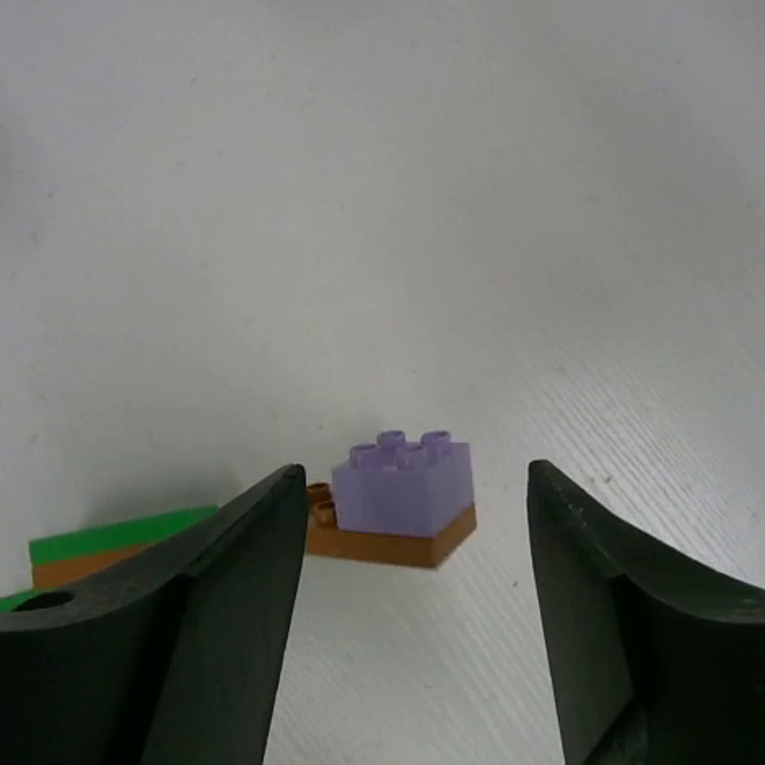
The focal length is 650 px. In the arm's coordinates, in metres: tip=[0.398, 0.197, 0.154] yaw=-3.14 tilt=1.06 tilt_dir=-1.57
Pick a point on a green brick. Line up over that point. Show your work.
Green brick: at (140, 529)
Spot straight below the gripper: (428, 495)
Error right in the picture: about -0.110 m
Error up in the picture: about -0.013 m
Picture right, in the arm's axes = (cos(yaw), sin(yaw)) = (cos(-3.14), sin(-3.14)) = (-1.000, -0.002)
Picture up, in the arm's axes = (-sin(yaw), cos(yaw)) = (0.002, -1.000)
Move = error right * picture right + error up * picture up = -0.110 * (-1.000, -0.002) + (-0.013) * (0.002, -1.000) = (0.110, 0.013) m
New position = tip + move = (0.398, 0.197) + (0.110, 0.013) = (0.508, 0.210) m
Distance to move = sqrt(0.110^2 + 0.013^2) = 0.111 m
Lined up before moving (within 0.02 m)? 0.111 >= 0.02, so no
